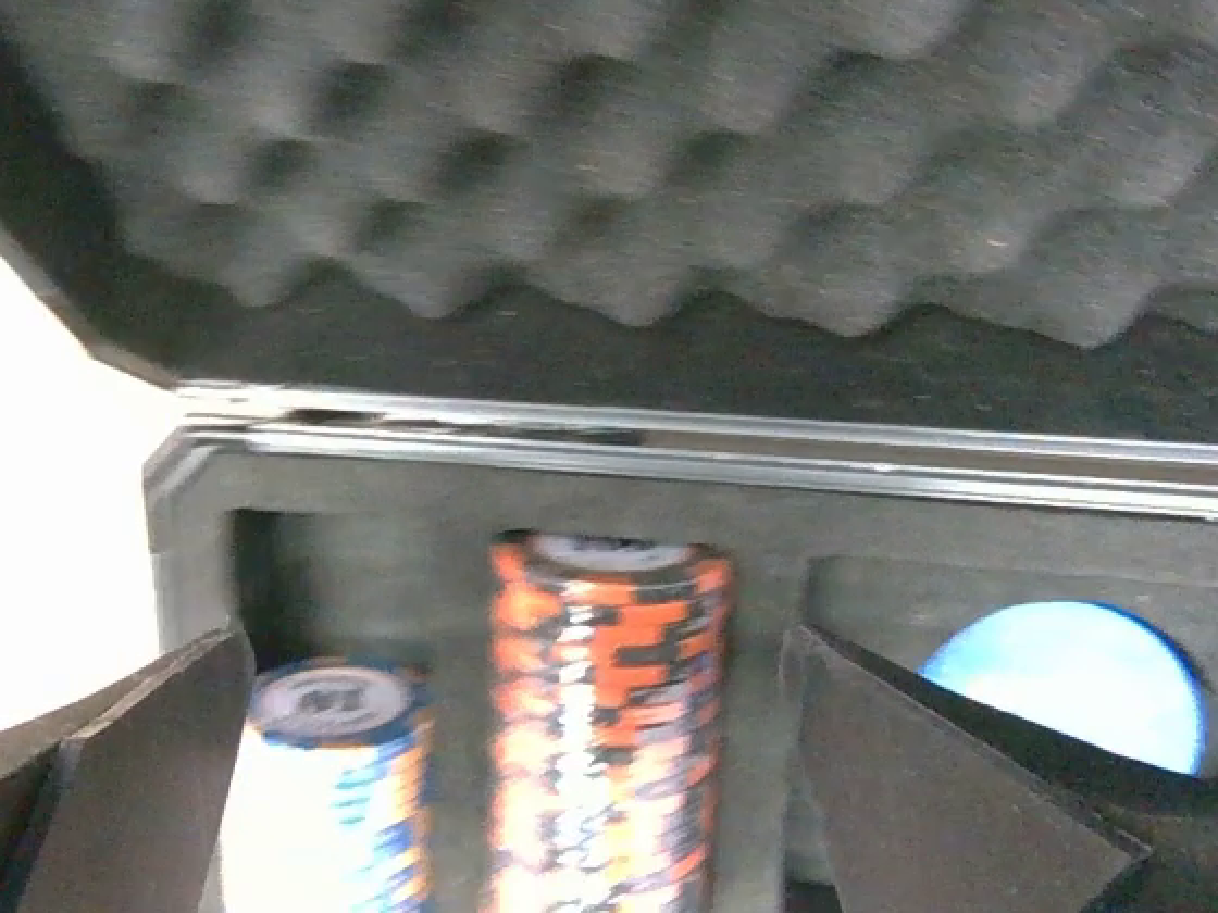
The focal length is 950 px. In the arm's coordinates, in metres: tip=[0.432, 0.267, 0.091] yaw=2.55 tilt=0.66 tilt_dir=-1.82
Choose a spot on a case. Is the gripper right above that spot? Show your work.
Case: pixel (945, 466)
Where the gripper would land: (526, 624)
Error right in the image: about 0.064 m
Error up in the image: about 0.027 m
Image right, in the arm's axes = (cos(yaw), sin(yaw)) = (cos(2.55), sin(2.55)) = (-0.830, 0.558)
Image up, in the arm's axes = (-sin(yaw), cos(yaw)) = (-0.558, -0.830)
Move = error right * image right + error up * image up = 0.064 * (-0.830, 0.558) + 0.027 * (-0.558, -0.830) = (-0.068, 0.013) m
New position = tip + move = (0.432, 0.267) + (-0.068, 0.013) = (0.364, 0.280) m
Distance to move = sqrt((-0.068)^2 + 0.013^2) = 0.069 m
Lined up (within 0.02 m)? 0.069 >= 0.02, so no
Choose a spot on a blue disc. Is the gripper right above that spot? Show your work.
Blue disc: pixel (1060, 661)
Where the gripper would land: (526, 624)
Error right in the image: about 0.087 m
Error up in the image: about -0.010 m
Image right, in the arm's axes = (cos(yaw), sin(yaw)) = (cos(2.55), sin(2.55)) = (-0.830, 0.558)
Image up, in the arm's axes = (-sin(yaw), cos(yaw)) = (-0.558, -0.830)
Move = error right * image right + error up * image up = 0.087 * (-0.830, 0.558) + (-0.010) * (-0.558, -0.830) = (-0.067, 0.057) m
New position = tip + move = (0.432, 0.267) + (-0.067, 0.057) = (0.365, 0.324) m
Distance to move = sqrt((-0.067)^2 + 0.057^2) = 0.088 m
Lined up (within 0.02 m)? 0.088 >= 0.02, so no
